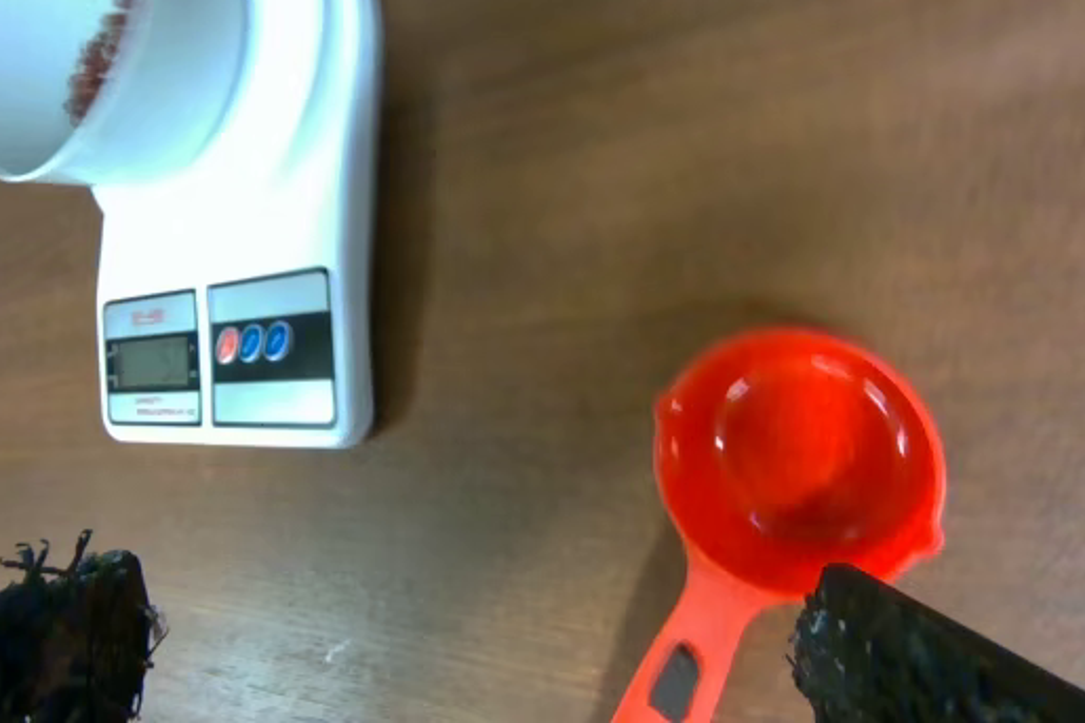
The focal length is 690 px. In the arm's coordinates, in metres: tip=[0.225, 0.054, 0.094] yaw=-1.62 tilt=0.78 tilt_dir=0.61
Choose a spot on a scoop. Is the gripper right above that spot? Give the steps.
Scoop: at (797, 439)
Spot straight below the gripper: (688, 527)
Error right in the picture ≈ 0.030 m
Error up in the picture ≈ 0.022 m
Picture right, in the arm's axes = (cos(yaw), sin(yaw)) = (cos(-1.62), sin(-1.62)) = (-0.049, -0.999)
Picture up, in the arm's axes = (-sin(yaw), cos(yaw)) = (0.999, -0.049)
Move = error right * picture right + error up * picture up = 0.030 * (-0.049, -0.999) + 0.022 * (0.999, -0.049) = (0.021, -0.031) m
Target = tip + move = (0.225, 0.054) + (0.021, -0.031) = (0.246, 0.023) m
Length of the move = sqrt(0.021^2 + (-0.031)^2) = 0.037 m
Lined up (within 0.02 m)? 0.037 >= 0.02, so no
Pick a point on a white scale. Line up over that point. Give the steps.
White scale: at (234, 239)
Spot straight below the gripper: (688, 527)
Error right in the picture ≈ -0.162 m
Error up in the picture ≈ 0.099 m
Picture right, in the arm's axes = (cos(yaw), sin(yaw)) = (cos(-1.62), sin(-1.62)) = (-0.049, -0.999)
Picture up, in the arm's axes = (-sin(yaw), cos(yaw)) = (0.999, -0.049)
Move = error right * picture right + error up * picture up = -0.162 * (-0.049, -0.999) + 0.099 * (0.999, -0.049) = (0.107, 0.157) m
Target = tip + move = (0.225, 0.054) + (0.107, 0.157) = (0.332, 0.211) m
Length of the move = sqrt(0.107^2 + 0.157^2) = 0.190 m
Lined up before the move (within 0.02 m)? 0.190 >= 0.02, so no
